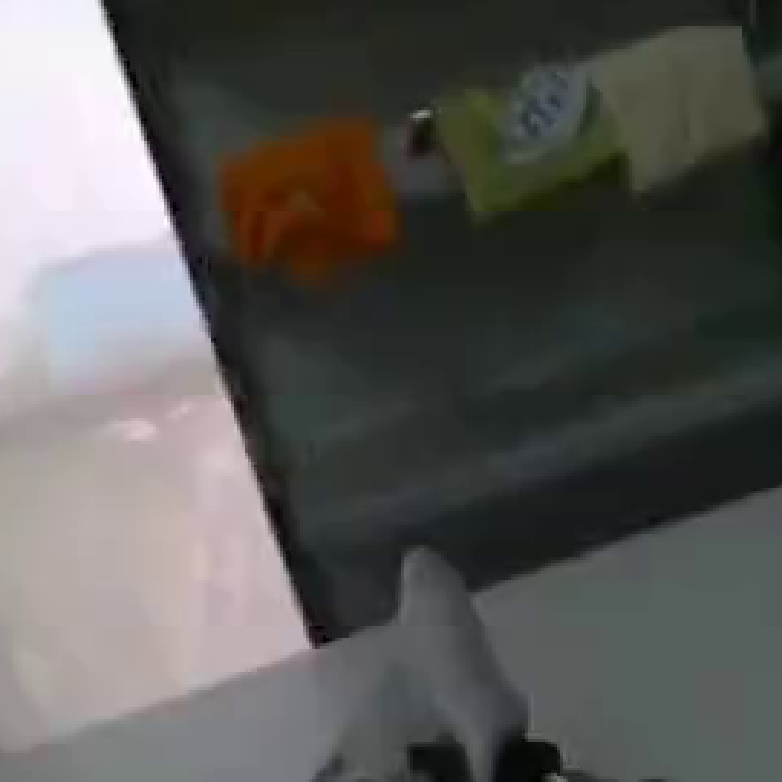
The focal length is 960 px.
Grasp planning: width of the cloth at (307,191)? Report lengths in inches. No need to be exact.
Roughly 7 in

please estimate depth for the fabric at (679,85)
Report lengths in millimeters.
Roughly 1109 mm

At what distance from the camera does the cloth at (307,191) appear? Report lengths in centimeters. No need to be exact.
Roughly 104 cm

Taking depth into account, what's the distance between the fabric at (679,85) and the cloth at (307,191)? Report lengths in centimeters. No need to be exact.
Roughly 46 cm

